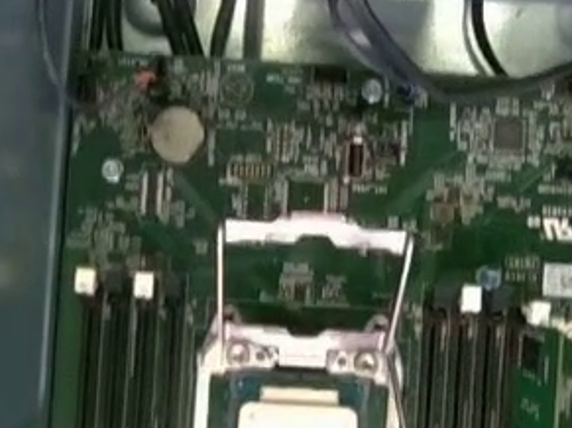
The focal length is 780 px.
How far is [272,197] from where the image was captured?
290 mm

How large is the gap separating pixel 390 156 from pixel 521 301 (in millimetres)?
73

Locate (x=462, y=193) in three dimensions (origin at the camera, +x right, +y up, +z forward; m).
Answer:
(0.066, 0.008, 0.291)

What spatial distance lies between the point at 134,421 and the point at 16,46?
140mm

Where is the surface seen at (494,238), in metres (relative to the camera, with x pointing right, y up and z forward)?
(0.077, -0.009, 0.292)

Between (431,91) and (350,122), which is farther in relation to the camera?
(350,122)

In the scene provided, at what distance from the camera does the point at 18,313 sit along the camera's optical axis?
25.2 cm

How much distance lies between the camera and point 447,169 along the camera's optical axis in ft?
0.956

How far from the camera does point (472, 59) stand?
11.96 inches

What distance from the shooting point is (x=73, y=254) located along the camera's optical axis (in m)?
0.289

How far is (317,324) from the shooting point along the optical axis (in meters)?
0.290

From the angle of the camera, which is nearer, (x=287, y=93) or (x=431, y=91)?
(x=431, y=91)

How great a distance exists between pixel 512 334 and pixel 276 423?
0.091 m

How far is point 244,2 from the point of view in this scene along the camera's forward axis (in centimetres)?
30.4

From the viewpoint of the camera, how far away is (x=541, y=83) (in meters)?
0.282

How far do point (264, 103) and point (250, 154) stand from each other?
20mm

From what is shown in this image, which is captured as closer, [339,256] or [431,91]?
[431,91]

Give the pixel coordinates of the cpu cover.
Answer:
[313,230]
